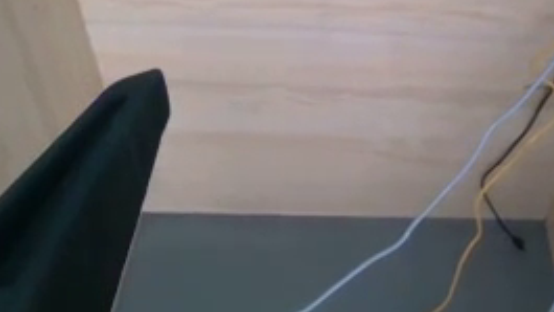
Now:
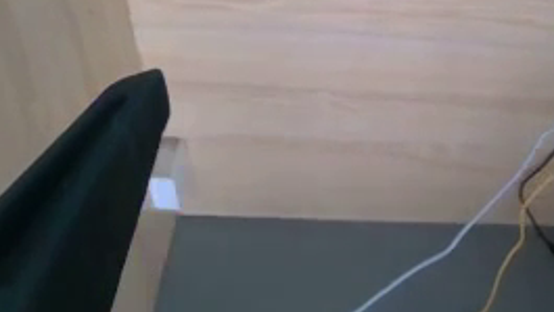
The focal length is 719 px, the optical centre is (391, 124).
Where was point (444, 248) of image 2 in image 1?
[398, 239]
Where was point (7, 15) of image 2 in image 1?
out of view
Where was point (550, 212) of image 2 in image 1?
[511, 205]
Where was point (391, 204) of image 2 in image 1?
[353, 198]
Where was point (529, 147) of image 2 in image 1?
[487, 140]
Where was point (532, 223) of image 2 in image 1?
[494, 216]
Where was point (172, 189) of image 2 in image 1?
hidden
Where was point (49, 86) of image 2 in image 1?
out of view
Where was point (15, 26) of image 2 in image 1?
out of view
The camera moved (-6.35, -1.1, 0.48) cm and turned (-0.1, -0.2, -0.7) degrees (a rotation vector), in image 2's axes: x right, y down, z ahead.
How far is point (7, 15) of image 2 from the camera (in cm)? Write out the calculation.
In image 1: out of view, so can't triangulate
Estimated depth ≈ 61.4 cm
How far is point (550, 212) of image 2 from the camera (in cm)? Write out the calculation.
In image 1: (511, 205)
Lens distortion: small
With the camera's turn undone = (511, 205) rotated by (0.1, 0.2, 0.7) degrees = (513, 205)
Parallax in x = 513 − 550 = -37 px
Pixels from centre = 513 − 391 = 122 px
Depth = (focal length × move right − pixels from centre × move ahead) / parallax = (719 × (-6.35) − 122 × 0.48) / (-37) = (-4565.65 − 58.56) / (-37) = -4624.21 / (-37) = 125.0 cm
